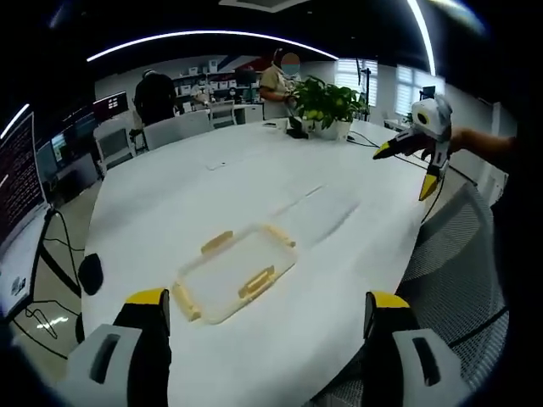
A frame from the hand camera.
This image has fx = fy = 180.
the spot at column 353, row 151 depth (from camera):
70cm
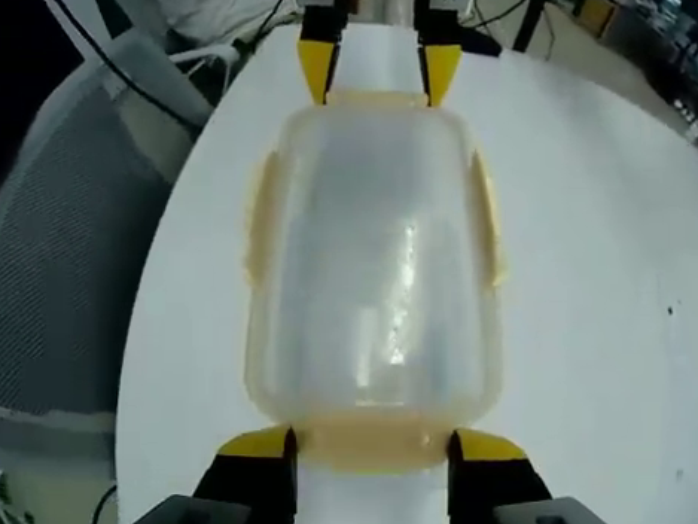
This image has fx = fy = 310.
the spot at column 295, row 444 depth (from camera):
10cm
